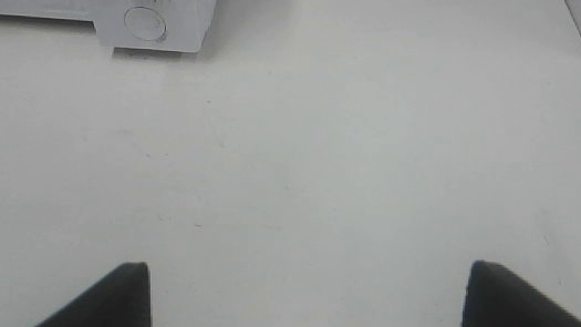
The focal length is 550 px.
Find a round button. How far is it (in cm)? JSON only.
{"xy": [146, 24], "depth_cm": 49.4}
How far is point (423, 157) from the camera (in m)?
0.47
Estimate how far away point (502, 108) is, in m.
0.52
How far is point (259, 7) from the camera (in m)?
0.60
